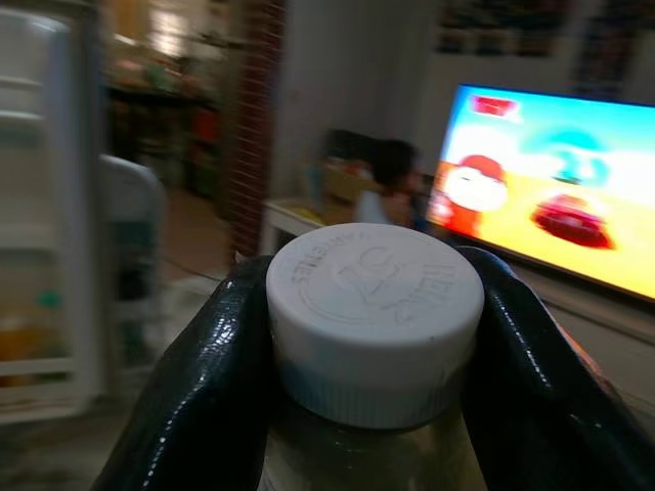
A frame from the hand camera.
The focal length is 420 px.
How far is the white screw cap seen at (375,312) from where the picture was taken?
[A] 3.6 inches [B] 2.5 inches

[B]

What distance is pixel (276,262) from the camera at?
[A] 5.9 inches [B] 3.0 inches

[B]

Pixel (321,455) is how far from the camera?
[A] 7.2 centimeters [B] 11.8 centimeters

[A]

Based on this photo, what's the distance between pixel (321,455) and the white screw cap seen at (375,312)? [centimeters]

2.9 centimeters

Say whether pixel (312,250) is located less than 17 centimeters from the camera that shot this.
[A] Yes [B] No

[A]

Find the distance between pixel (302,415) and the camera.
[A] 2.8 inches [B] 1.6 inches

[A]

